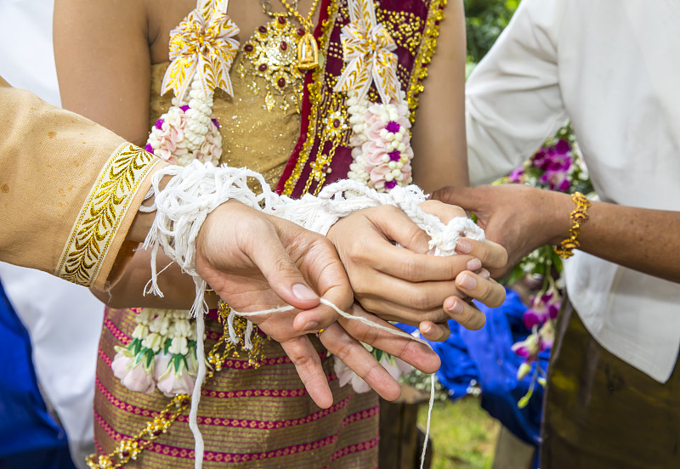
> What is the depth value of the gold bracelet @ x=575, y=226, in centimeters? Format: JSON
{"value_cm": 88.5}
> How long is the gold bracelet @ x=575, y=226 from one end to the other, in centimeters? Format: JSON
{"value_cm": 6.3}
